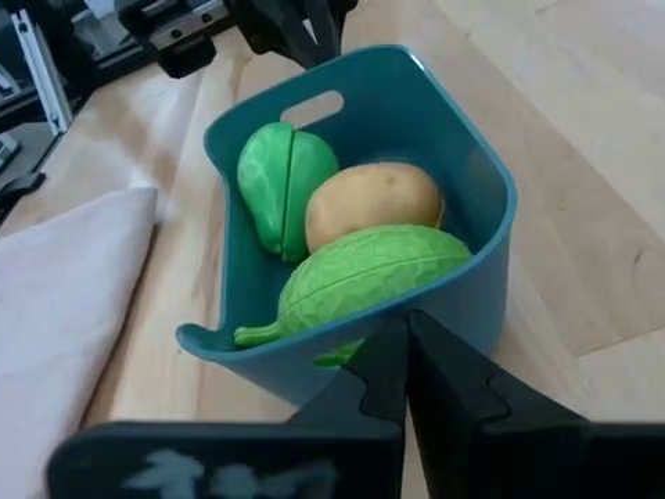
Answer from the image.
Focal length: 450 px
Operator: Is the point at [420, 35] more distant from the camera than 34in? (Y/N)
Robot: N
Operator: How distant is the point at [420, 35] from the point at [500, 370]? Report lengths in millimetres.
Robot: Estimated: 334mm.
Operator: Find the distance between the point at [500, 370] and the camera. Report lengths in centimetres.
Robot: The depth is 7.1cm.
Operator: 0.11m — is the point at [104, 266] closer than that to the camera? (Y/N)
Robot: N
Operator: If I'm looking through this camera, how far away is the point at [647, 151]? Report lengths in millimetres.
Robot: It's 182mm away.
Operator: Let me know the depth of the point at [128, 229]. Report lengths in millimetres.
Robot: 274mm from the camera.
